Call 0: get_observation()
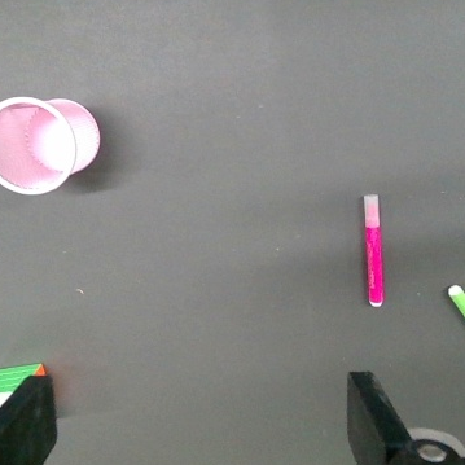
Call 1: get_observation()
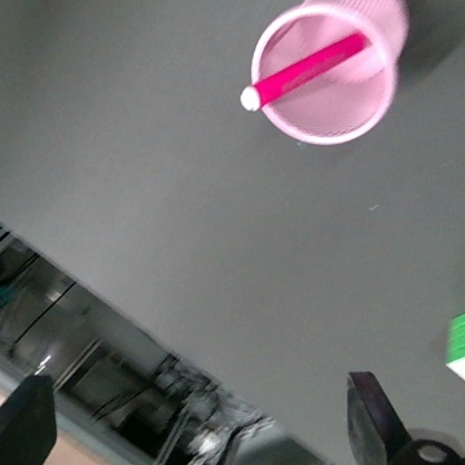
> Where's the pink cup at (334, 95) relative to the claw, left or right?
right
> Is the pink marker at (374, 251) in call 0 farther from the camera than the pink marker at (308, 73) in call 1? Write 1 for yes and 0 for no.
1
